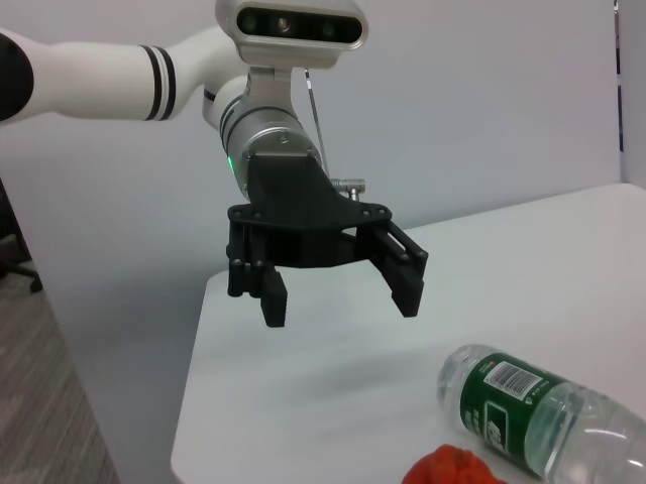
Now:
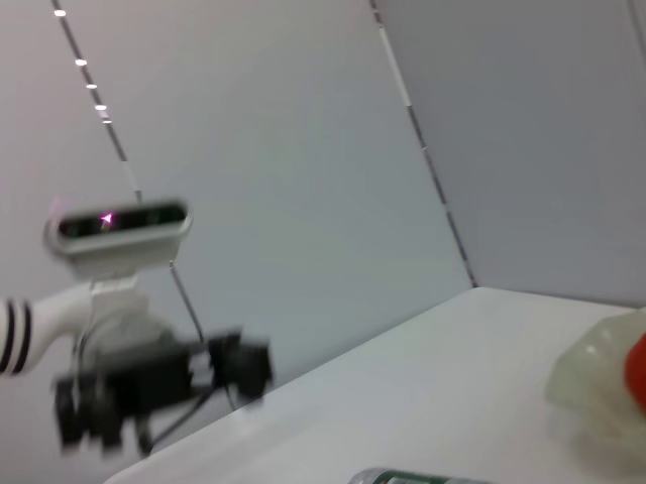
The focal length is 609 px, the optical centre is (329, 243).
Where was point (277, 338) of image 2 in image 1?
[398, 187]
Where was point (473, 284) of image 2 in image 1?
[622, 179]
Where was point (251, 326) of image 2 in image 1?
[376, 169]
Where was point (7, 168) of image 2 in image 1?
out of view
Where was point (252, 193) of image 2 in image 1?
[410, 27]
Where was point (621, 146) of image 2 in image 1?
out of view
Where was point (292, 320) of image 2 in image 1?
[417, 173]
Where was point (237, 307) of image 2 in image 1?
[366, 147]
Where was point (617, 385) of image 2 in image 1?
out of view
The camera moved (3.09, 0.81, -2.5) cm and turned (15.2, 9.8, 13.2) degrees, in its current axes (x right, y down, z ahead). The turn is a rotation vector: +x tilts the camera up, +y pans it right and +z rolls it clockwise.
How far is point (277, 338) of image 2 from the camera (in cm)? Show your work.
In image 1: (398, 187)
Lens distortion: small
Corrected for the turn = (398, 187) rotated by (-15.2, -9.8, -13.2) degrees = (298, 346)
Shift in x = 298 − 277 = 21 px
Pixels from centre = 298 − 329 = -31 px
Depth = (focal length × move right − pixels from centre × move ahead) / shift = (609 × 3.09 − (-31) × (-2.5)) / 21 = (1881.81 − 77.5) / 21 = 1804.31 / 21 = 85.9 cm
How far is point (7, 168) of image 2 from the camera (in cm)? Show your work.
In image 1: out of view, so can't triangulate
Depth by eye ≈ 75.9 cm
